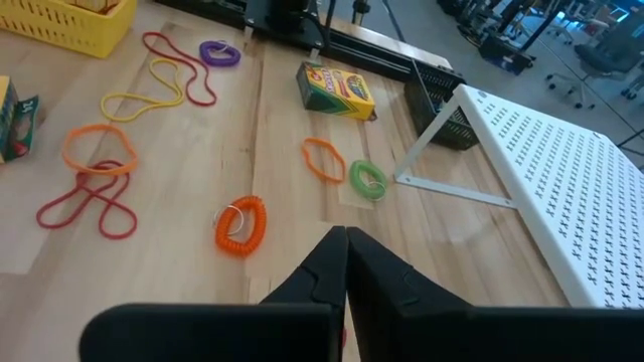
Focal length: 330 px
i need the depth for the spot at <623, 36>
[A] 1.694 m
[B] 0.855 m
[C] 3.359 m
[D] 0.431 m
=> [C]
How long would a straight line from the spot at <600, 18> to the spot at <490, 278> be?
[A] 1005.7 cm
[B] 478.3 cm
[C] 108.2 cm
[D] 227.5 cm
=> [B]
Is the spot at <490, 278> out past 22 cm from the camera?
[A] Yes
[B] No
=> [A]
